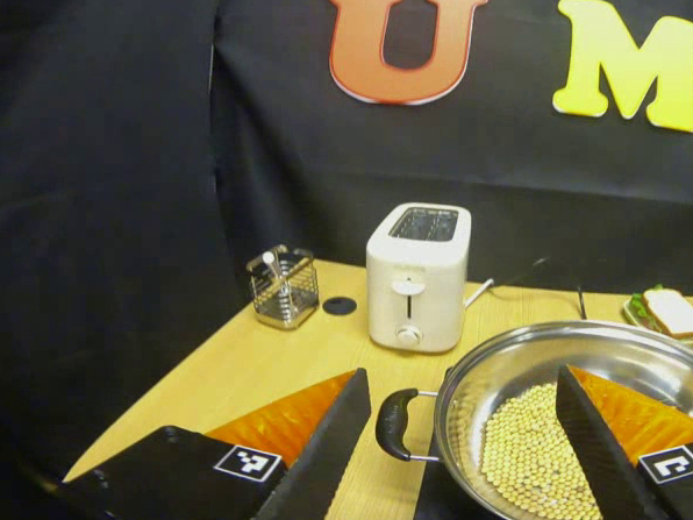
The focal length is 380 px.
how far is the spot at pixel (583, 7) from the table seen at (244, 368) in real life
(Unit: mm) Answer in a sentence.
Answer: I'd say 874 millimeters.
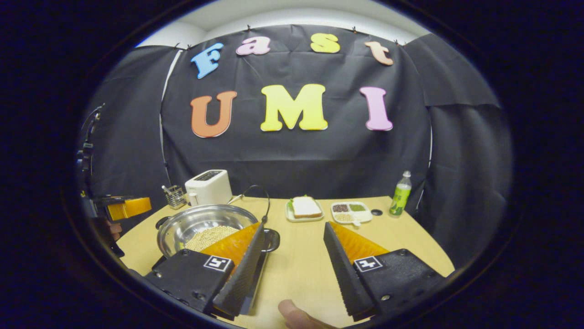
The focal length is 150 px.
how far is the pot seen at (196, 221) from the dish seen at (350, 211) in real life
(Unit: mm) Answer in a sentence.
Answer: I'd say 563 millimeters.
